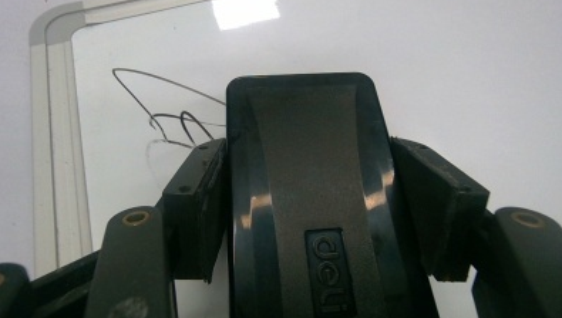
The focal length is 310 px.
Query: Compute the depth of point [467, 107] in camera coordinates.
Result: About 6 inches
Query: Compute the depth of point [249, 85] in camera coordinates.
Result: About 4 inches
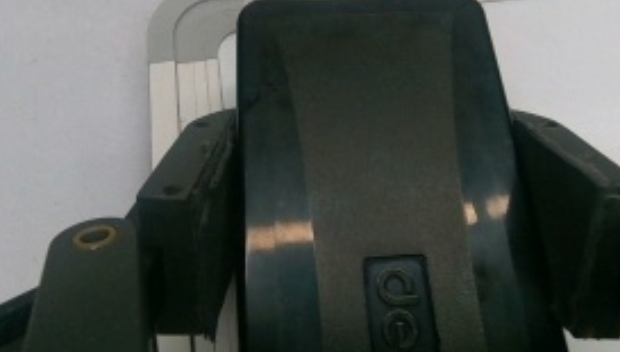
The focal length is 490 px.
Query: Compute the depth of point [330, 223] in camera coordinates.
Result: About 3 inches
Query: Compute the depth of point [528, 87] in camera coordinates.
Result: About 5 inches
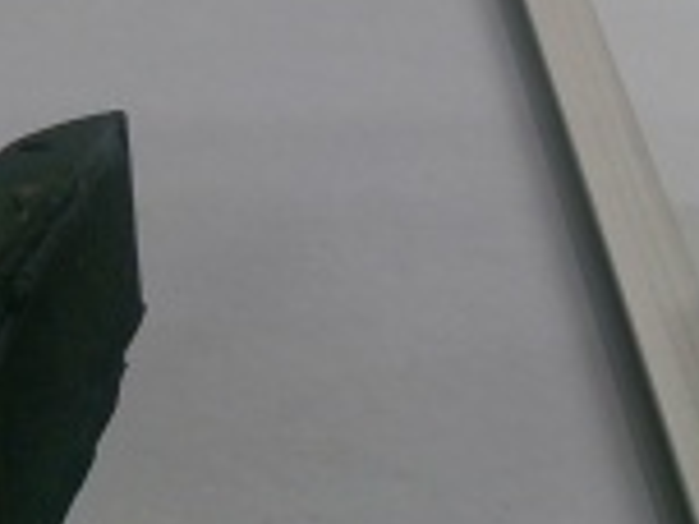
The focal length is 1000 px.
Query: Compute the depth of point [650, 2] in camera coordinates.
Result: About 9 inches
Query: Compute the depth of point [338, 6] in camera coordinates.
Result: About 9 inches
